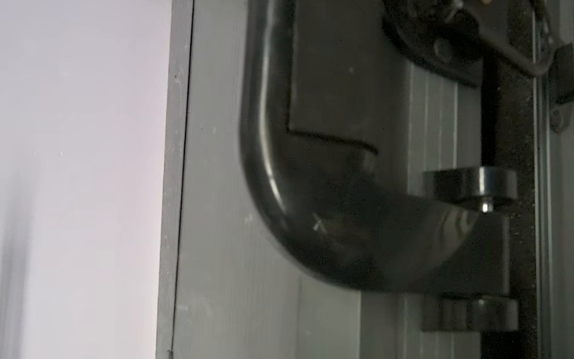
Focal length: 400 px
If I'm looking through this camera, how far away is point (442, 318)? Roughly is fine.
8 cm
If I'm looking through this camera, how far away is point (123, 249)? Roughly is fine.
67 cm
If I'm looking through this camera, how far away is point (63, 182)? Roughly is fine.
66 cm
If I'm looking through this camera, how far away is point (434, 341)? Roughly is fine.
8 cm
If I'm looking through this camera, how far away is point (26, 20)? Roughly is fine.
69 cm
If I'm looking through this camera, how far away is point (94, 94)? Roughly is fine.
71 cm
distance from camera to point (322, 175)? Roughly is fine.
7 cm
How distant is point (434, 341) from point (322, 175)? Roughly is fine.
4 cm
